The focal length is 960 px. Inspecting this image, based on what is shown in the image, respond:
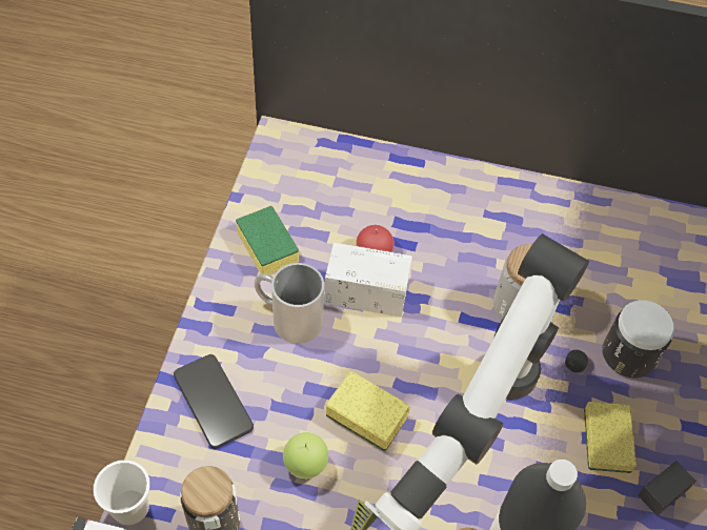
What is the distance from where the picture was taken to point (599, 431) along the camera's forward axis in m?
1.371

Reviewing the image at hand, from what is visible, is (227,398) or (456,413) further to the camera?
(227,398)

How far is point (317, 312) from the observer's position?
4.640 feet

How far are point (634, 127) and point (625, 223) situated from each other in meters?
0.172

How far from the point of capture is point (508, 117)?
1.585 metres

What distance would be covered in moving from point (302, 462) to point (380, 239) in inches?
15.43

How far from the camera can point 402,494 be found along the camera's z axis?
118.2 cm

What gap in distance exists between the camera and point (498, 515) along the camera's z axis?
1.167 m

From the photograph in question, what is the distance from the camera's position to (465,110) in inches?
62.87

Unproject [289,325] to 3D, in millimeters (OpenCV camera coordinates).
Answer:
(-95, 90, 1421)

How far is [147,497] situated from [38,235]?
141.6 centimetres

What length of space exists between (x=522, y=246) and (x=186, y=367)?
53.3 cm

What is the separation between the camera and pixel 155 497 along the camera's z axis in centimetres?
131.6

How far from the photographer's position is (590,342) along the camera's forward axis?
148.6cm

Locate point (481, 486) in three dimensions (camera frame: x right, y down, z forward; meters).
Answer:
(0.180, 0.312, 1.345)

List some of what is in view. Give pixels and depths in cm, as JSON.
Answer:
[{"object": "phone", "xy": [213, 401], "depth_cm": 139.3}, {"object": "cup", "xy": [123, 491], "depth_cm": 131.3}, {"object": "sponge", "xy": [609, 437], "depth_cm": 136.6}, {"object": "cap", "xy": [577, 361], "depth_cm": 144.9}]

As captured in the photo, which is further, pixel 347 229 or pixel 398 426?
pixel 347 229
